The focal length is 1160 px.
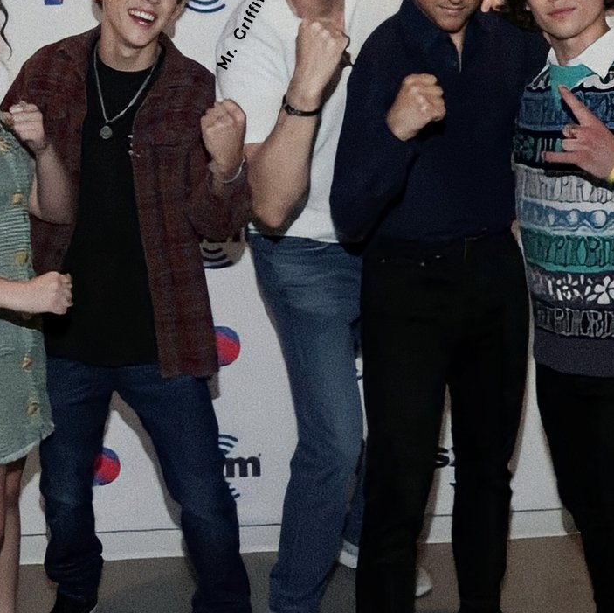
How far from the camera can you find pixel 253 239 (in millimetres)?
2790

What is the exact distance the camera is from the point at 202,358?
8.31 ft

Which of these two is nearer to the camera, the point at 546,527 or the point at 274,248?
the point at 274,248

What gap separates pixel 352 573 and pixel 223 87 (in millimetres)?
1464

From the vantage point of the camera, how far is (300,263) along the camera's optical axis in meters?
2.68

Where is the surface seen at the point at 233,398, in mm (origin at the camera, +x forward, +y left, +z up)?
(3411, 216, -270)

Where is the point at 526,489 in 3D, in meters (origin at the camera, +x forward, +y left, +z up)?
(3.55, -0.67, -0.56)

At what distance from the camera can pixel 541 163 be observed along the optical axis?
2.21 m

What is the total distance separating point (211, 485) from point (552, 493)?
1.38m

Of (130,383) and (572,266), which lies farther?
(130,383)

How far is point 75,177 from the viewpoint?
2494 mm

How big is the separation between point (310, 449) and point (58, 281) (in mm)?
867

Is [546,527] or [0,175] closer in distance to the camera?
[0,175]

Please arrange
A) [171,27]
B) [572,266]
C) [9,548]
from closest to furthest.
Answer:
[572,266], [9,548], [171,27]

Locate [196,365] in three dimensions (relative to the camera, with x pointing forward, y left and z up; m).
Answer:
(2.53, 0.24, -0.13)

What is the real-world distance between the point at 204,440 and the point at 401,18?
1.00m

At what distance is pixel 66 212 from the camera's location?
97.9 inches

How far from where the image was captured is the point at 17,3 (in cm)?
314

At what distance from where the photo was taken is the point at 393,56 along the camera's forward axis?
231cm

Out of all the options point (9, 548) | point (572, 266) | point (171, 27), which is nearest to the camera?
point (572, 266)

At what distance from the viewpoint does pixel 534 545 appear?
11.5 feet

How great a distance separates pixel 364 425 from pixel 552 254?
1.31 meters

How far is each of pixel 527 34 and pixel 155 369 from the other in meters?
1.07
